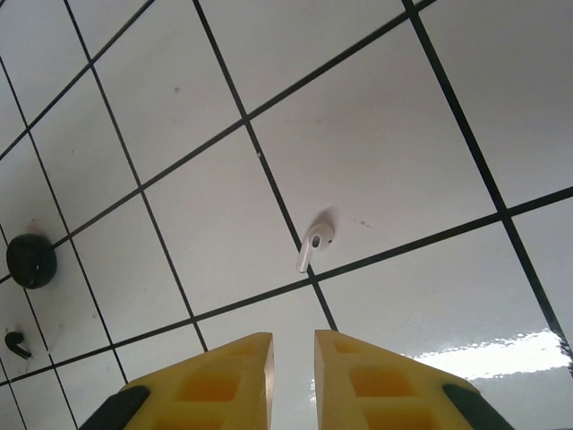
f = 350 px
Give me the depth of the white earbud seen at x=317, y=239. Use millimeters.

Maybe 192 mm.

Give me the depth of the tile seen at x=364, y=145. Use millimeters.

Maybe 177 mm.

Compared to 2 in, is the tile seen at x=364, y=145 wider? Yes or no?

yes

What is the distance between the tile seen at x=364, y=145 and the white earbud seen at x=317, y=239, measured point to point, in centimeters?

Roughly 6 cm in a straight line.

